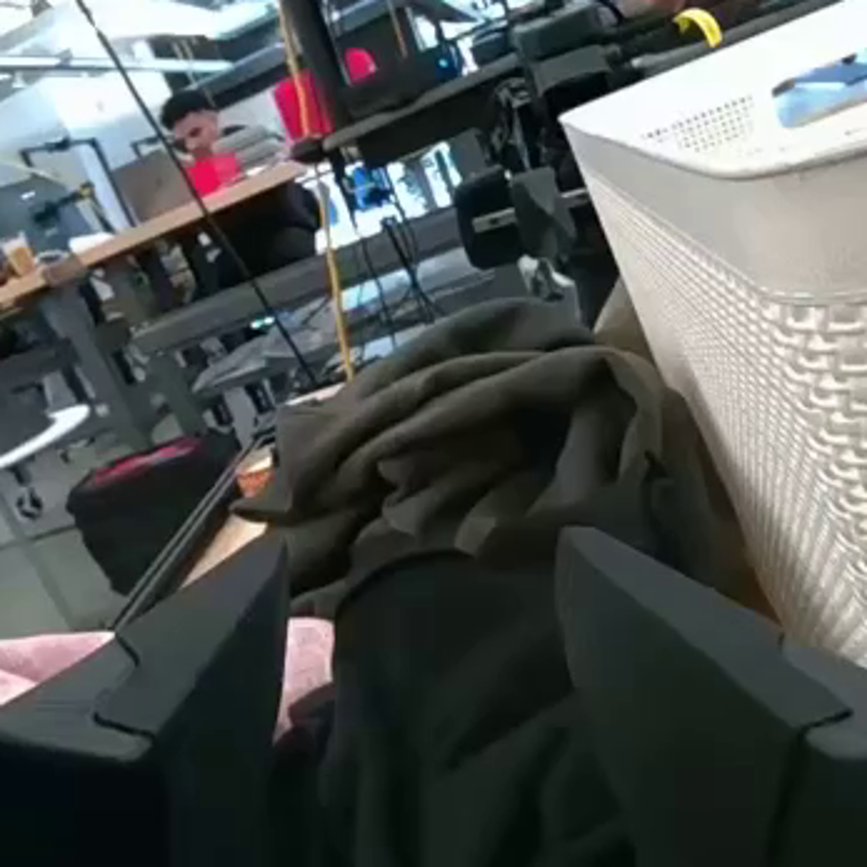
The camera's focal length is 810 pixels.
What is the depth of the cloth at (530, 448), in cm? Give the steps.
Real size ≈ 19.2 cm
Edge pixels: (277, 468), (696, 435)
Size in the image = √((696 − 277)² + (468 − 435)²) = 420 px
Depth = focal length × real size / size in the image = 810 × 19.2 / 420 = 37.0 cm
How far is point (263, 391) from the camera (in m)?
3.325
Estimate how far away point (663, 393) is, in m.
0.308
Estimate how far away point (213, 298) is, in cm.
305.3
